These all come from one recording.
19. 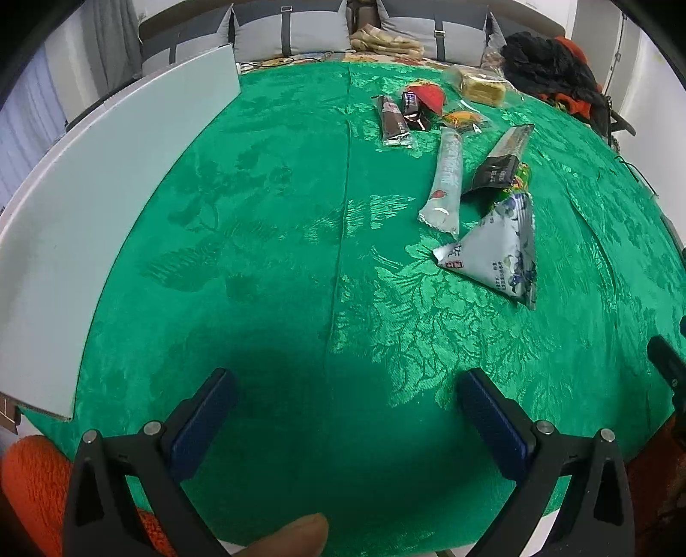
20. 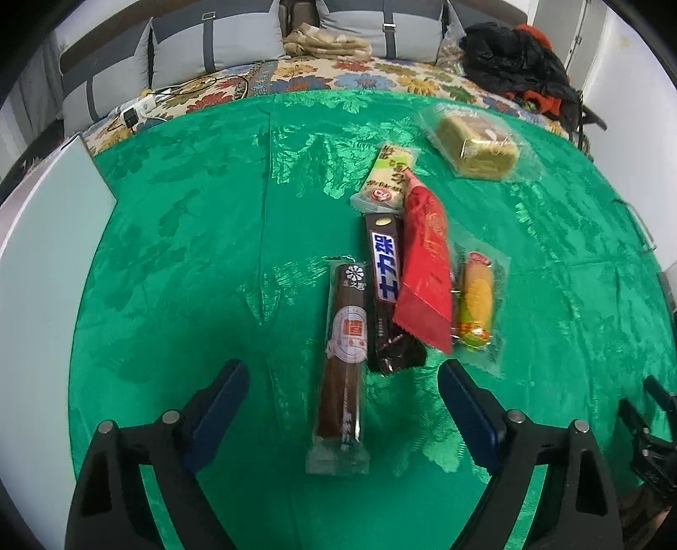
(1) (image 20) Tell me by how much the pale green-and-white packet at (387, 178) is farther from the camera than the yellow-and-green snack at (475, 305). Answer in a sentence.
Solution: The pale green-and-white packet at (387, 178) is farther from the camera than the yellow-and-green snack at (475, 305) by 1.9 inches.
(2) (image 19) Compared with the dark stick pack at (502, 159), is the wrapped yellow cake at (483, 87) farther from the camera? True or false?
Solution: True
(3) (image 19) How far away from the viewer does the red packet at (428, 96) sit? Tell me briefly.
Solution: The depth of the red packet at (428, 96) is 8.2 inches.
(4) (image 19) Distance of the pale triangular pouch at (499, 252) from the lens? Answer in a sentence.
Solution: Seen from the camera, the pale triangular pouch at (499, 252) lies at a depth of 4.6 inches.
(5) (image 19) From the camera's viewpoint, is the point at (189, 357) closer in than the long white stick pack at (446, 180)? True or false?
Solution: True
